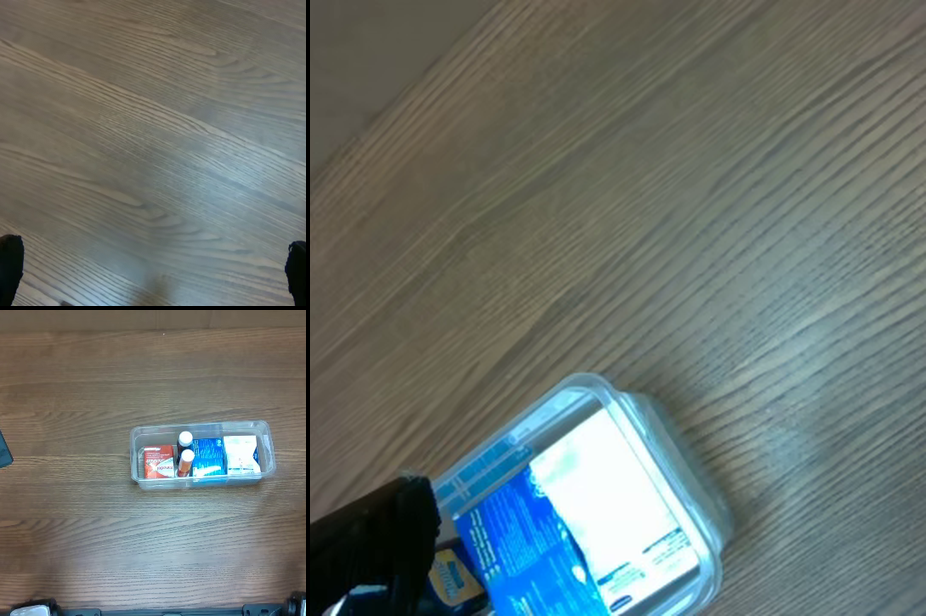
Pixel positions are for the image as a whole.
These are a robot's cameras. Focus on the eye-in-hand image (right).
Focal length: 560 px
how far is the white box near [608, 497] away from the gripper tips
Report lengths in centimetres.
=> approx 26.1 cm
